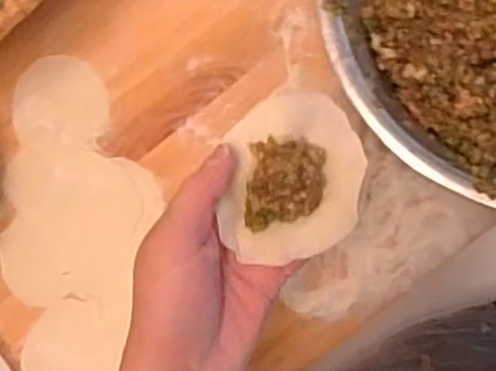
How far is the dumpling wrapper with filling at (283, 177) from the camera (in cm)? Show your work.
Opposite edges: (285, 88), (285, 266)
True size ≈ 8.7 cm
Size in the image = 266 - 88 = 178 px
Focal length ≈ 700 px
Depth = focal length × true size / size in the image = 700 × 8.7 / 178 = 34.2 cm
